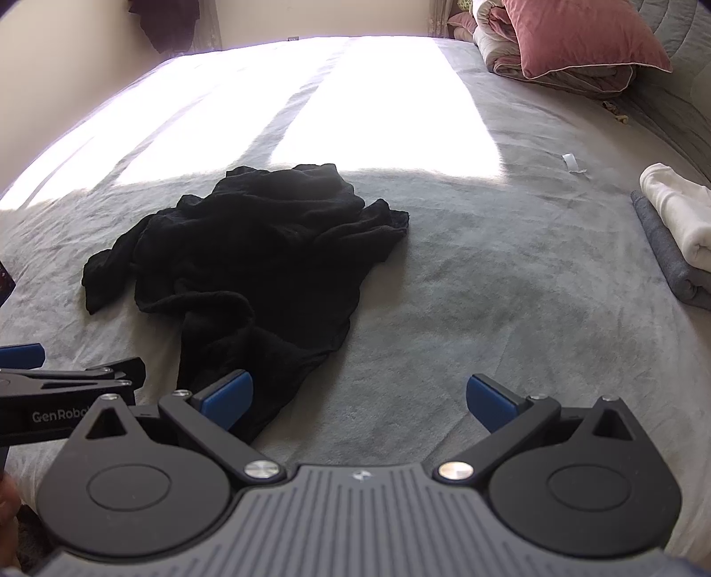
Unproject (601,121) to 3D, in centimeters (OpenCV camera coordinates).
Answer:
(56.9, -40.8, 54.1)

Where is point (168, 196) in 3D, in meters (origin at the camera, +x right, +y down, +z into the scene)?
(-0.253, -0.130, 0.370)

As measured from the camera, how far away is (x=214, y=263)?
25.5 centimetres

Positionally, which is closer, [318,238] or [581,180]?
[318,238]

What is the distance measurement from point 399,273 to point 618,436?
22.2cm

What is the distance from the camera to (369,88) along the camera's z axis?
59.1 centimetres

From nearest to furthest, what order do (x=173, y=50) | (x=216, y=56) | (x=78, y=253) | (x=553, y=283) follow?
(x=553, y=283)
(x=78, y=253)
(x=216, y=56)
(x=173, y=50)

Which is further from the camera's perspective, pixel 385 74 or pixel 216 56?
pixel 216 56

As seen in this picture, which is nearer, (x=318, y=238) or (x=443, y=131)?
(x=318, y=238)

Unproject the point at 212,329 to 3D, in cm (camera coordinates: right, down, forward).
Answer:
(-9.7, 2.2, 20.1)

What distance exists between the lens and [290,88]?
0.618 meters

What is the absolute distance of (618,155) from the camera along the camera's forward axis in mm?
436

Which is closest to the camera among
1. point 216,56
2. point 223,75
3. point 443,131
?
point 443,131

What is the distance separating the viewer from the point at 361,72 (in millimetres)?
685

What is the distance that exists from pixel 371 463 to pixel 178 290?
0.195m

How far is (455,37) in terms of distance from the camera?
1.632 metres

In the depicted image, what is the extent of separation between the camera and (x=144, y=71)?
1530 mm

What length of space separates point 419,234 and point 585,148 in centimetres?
42.1

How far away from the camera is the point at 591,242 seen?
0.979ft

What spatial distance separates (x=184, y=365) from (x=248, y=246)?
0.109m

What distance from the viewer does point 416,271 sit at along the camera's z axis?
274 mm

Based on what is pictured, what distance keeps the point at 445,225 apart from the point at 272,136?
0.318 metres

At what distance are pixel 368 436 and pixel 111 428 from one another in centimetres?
15.7
